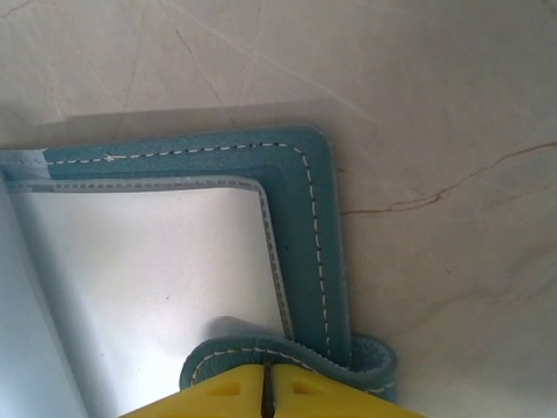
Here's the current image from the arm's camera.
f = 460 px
[INFO] Distance (point column 480, row 279, the strap located at column 373, row 361): 2.5 cm.
[INFO] the strap located at column 373, row 361 z distance from camera: 8.7 cm.
[INFO] point column 480, row 279 z-depth: 7.6 cm.
